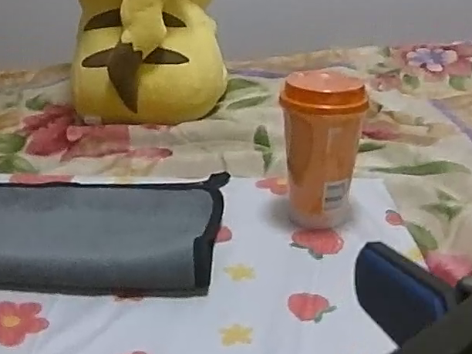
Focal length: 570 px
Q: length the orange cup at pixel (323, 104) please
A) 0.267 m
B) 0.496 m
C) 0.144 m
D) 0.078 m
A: C) 0.144 m
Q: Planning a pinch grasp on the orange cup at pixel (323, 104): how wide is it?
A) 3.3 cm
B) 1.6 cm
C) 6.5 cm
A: C) 6.5 cm
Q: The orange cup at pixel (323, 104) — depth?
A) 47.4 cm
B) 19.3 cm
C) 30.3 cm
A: A) 47.4 cm
